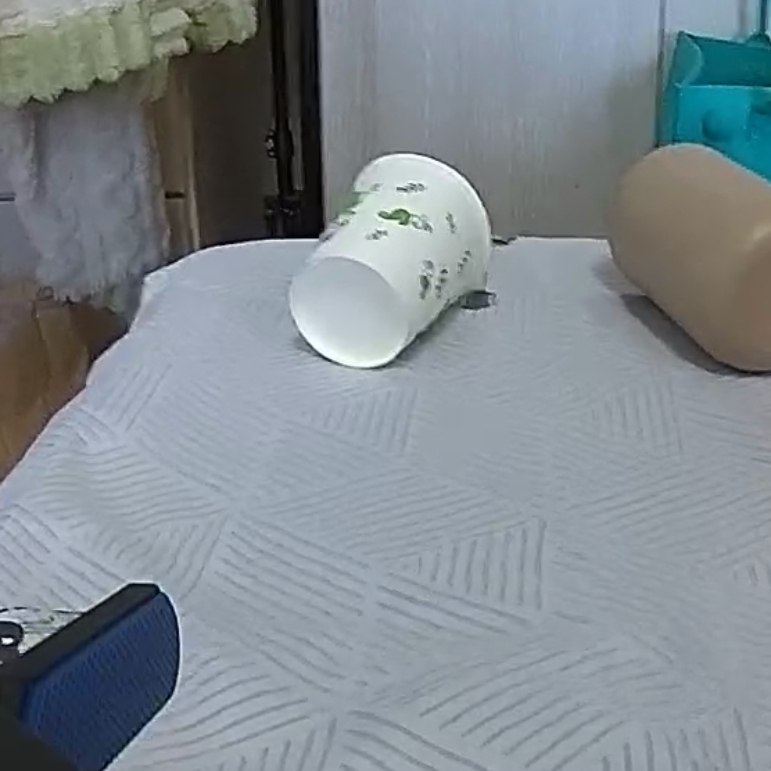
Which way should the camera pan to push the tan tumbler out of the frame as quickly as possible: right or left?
left

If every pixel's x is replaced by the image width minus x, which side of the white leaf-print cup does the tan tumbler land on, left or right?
left

